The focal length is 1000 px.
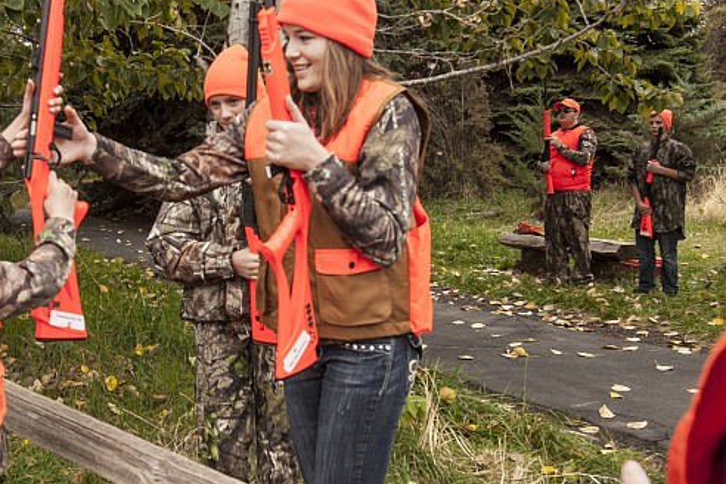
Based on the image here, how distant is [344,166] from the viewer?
8.45 feet

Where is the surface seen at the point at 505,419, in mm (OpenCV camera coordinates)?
(762, 975, 5718)

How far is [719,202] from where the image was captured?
16403 mm

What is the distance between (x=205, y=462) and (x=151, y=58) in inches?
109

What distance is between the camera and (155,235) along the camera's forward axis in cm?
403

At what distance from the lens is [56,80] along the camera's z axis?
2833 millimetres

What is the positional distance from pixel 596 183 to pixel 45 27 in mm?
17497

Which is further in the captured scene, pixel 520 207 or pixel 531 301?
pixel 520 207

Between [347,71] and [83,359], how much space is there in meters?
4.18

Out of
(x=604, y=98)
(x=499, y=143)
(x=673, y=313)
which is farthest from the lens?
(x=499, y=143)

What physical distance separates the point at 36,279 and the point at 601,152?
17060mm

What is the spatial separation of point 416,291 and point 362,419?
0.37 m

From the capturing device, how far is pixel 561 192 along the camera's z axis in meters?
10.7

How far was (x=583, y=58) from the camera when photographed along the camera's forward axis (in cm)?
597

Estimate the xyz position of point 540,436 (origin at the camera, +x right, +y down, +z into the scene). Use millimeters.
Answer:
(923, 1028, 5553)

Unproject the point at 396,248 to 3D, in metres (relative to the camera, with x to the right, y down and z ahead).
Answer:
(0.08, 0.02, 2.59)

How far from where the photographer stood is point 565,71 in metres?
18.1

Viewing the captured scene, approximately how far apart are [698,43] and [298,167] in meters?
17.6

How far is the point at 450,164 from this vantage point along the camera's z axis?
1910 centimetres

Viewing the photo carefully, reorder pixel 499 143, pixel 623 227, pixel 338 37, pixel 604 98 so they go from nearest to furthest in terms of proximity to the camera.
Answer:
1. pixel 338 37
2. pixel 604 98
3. pixel 623 227
4. pixel 499 143

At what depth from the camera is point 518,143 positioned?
770 inches

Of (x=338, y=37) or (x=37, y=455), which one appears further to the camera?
(x=37, y=455)

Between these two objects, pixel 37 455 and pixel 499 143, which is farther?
pixel 499 143
